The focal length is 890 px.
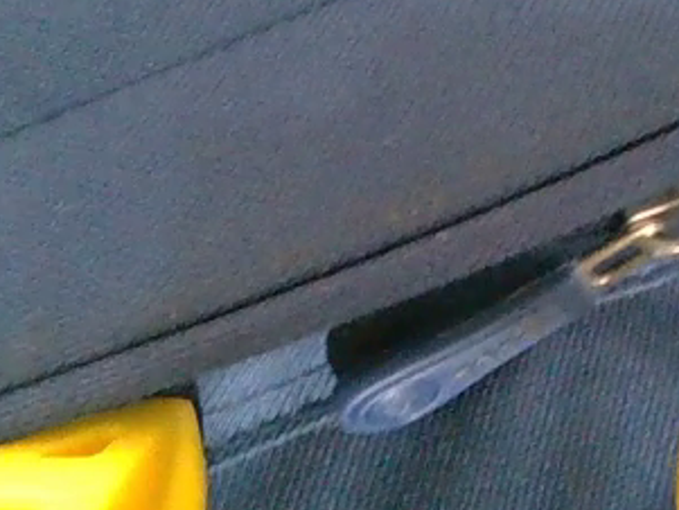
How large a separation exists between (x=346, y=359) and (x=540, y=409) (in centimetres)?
2.8

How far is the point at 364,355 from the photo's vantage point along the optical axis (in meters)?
0.097

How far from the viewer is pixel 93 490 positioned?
7.5 centimetres

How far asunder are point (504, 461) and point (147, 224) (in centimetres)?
5.2

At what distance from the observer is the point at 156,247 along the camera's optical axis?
8.2 centimetres

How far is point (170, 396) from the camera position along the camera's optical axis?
0.304 ft

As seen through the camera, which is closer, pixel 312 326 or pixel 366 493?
pixel 312 326

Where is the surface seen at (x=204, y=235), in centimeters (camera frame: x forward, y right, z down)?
(8.1, -1.2, -0.2)

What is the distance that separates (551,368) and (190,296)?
52 millimetres

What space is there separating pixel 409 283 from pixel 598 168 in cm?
2.0

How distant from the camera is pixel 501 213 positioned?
0.251 ft

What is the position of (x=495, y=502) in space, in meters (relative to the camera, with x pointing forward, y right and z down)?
(0.106, 0.019, 0.029)

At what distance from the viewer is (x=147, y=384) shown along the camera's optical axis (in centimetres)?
8.0

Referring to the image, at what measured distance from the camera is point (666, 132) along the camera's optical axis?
7.6 cm

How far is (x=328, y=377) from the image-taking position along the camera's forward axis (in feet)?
0.318

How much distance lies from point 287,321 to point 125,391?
0.60 inches

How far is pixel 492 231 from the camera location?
77 mm

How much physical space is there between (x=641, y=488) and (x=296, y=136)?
0.206ft

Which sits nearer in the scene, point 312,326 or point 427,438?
point 312,326

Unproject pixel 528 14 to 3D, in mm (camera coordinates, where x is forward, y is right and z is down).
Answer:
(84, 19, -24)
